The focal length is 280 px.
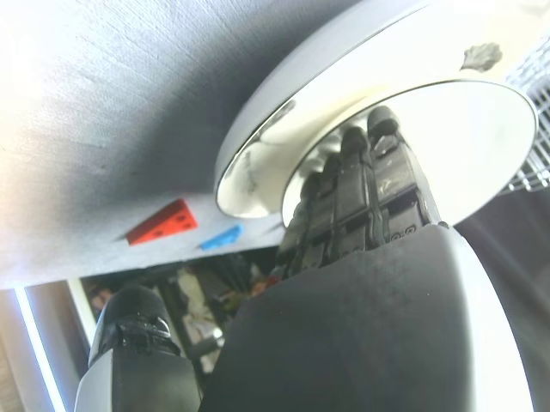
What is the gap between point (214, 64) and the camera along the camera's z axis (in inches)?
3.74

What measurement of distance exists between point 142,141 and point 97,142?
0.052ft

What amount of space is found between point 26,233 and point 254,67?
0.132 m

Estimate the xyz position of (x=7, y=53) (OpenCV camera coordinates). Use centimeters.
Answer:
(-6.5, -3.8, 6.2)

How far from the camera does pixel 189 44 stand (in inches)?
3.29

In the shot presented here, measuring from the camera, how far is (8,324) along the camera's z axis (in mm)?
351

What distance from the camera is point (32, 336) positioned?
1.196 feet

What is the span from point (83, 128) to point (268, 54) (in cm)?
6.8

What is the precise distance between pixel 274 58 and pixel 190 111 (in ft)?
0.125

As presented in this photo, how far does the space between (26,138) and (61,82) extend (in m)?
0.025

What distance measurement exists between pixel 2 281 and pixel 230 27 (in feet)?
0.651

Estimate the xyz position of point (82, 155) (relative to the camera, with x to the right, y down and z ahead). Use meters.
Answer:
(-0.079, -0.024, 0.105)

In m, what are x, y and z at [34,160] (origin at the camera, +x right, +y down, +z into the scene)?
(-0.089, -0.020, 0.095)

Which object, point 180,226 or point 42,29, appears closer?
point 42,29

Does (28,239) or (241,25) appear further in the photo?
(28,239)

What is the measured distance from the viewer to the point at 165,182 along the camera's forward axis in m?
0.154

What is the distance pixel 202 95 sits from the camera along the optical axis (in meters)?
0.106

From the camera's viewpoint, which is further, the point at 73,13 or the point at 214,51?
the point at 214,51

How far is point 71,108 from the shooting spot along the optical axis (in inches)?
3.31

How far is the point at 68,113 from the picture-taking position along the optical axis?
0.280ft

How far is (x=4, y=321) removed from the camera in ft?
1.147

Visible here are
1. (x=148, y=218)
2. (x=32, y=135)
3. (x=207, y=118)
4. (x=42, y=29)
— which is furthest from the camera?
(x=148, y=218)

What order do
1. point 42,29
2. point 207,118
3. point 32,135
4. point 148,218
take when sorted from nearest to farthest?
point 42,29 < point 32,135 < point 207,118 < point 148,218
